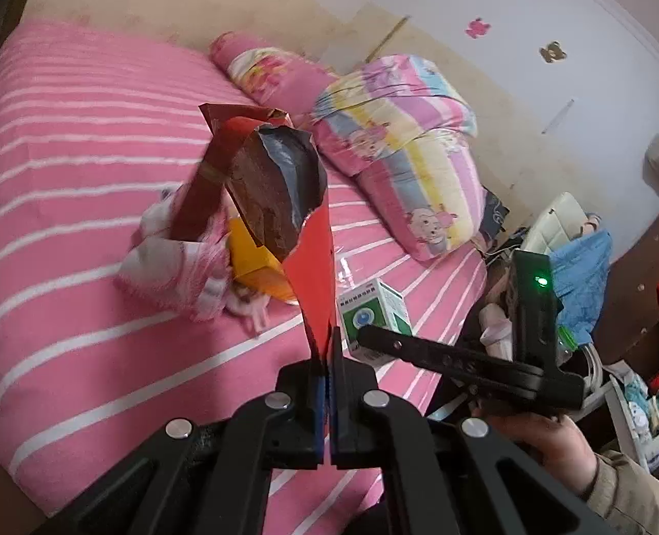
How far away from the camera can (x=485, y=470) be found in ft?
0.175

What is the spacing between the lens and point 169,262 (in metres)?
0.281

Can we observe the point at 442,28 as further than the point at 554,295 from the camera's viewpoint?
Yes

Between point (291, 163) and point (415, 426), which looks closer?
point (415, 426)

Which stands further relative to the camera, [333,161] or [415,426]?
[333,161]

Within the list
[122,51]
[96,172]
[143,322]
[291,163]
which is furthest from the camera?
[122,51]

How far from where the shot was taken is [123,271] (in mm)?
273

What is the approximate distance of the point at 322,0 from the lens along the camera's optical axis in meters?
1.544

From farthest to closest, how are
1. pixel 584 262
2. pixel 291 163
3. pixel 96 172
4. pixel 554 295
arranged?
pixel 584 262
pixel 96 172
pixel 554 295
pixel 291 163

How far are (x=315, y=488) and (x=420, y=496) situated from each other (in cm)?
29.3

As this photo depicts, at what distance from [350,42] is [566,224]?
6.235 feet

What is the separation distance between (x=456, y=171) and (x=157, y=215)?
2.428ft

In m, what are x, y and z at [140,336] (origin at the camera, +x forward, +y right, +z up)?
(0.257, -0.179, -0.066)

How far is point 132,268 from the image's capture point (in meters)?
0.275

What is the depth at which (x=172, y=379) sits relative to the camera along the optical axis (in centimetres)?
25.1

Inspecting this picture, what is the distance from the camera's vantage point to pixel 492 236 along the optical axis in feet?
4.865

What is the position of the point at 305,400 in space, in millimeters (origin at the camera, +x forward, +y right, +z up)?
(86, -7, -38)

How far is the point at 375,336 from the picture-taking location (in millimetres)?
239

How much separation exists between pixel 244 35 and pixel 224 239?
3.839 feet

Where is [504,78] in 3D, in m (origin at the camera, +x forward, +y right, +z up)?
(1.496, 1.101, 1.175)

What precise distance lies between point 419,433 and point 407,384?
45.2cm

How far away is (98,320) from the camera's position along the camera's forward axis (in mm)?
235

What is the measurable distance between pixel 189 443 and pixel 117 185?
0.412 metres
